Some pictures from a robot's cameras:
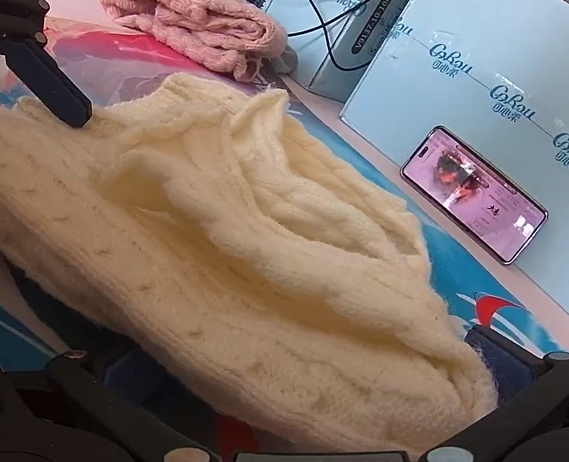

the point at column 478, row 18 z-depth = 43.5 cm
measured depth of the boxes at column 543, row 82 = 40.6 cm
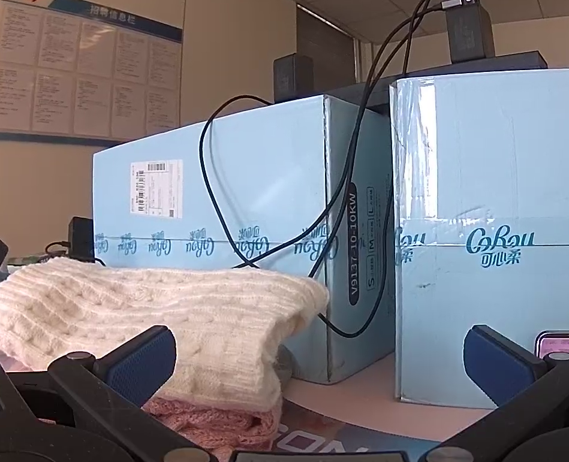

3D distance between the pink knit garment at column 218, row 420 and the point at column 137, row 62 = 243.6 cm
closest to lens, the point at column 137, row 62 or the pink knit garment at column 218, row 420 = The pink knit garment at column 218, row 420
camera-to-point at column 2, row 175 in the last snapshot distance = 174.8 cm
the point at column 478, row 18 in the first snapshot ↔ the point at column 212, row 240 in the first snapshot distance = 45.9 cm
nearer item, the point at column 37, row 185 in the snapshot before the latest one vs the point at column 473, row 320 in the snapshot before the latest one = The point at column 37, row 185 in the snapshot before the latest one
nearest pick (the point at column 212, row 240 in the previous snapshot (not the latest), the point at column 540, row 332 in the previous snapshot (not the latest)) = The point at column 212, row 240 in the previous snapshot (not the latest)
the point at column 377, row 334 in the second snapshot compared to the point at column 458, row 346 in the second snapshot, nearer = The point at column 458, row 346 in the second snapshot
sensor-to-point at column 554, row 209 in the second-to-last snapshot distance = 42.2 cm
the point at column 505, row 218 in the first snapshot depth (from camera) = 43.8 cm
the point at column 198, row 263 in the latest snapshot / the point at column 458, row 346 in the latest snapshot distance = 31.9 cm
